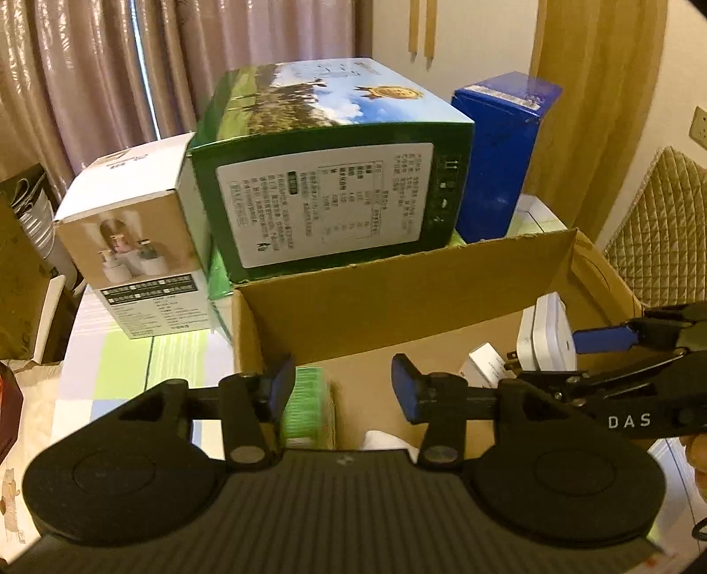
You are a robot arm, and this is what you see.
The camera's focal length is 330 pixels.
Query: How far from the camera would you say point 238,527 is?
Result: It's about 4.1cm away.
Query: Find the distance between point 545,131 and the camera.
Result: 29.4cm from the camera.
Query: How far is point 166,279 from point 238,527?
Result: My estimate is 29.2cm.
